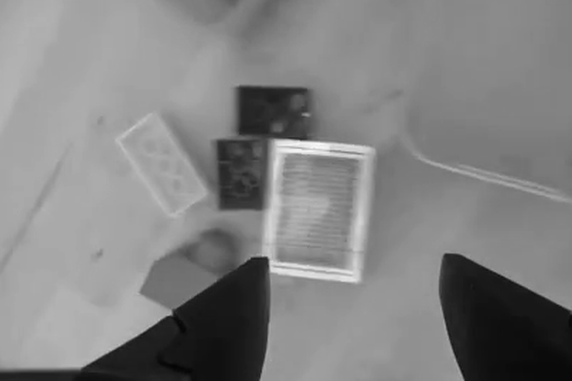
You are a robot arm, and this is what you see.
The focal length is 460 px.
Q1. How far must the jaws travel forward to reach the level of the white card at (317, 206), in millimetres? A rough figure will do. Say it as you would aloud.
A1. One hundred eighty-two millimetres

